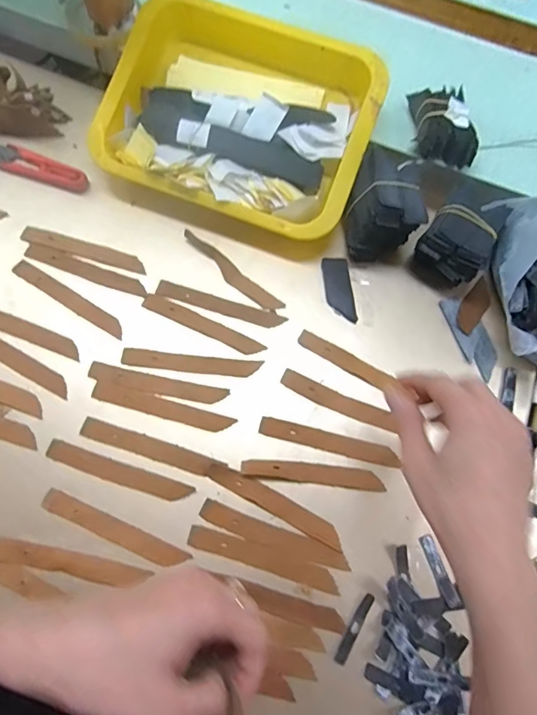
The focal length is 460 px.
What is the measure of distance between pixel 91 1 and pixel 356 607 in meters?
0.617

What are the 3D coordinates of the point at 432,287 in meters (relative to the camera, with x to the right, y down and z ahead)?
(0.162, -0.070, 0.455)

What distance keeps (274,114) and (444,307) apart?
0.830 feet

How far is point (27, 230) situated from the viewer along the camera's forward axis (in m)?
0.449

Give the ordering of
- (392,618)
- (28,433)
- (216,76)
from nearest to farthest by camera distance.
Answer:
(392,618) → (28,433) → (216,76)

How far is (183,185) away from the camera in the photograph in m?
0.434

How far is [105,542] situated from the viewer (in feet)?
1.184

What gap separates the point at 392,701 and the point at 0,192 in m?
0.563

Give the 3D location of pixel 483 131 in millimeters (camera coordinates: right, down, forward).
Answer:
(225, -237, 480)

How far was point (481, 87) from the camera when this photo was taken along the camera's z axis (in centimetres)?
50.3

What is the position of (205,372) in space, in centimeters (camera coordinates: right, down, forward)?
(-5.7, 1.4, 41.5)

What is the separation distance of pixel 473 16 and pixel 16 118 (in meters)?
0.509

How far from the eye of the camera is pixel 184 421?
400 millimetres

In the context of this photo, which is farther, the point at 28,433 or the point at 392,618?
the point at 28,433

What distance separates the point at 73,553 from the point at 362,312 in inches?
12.69

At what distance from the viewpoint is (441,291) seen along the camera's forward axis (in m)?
0.452

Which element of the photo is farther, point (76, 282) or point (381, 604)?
point (76, 282)

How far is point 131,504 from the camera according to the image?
37.4cm

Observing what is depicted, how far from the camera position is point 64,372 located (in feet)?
1.331

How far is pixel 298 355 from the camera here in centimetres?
42.4

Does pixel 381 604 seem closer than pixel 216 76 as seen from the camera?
Yes

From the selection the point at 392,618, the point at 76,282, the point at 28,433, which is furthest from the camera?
the point at 76,282

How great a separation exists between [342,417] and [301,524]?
9.6cm
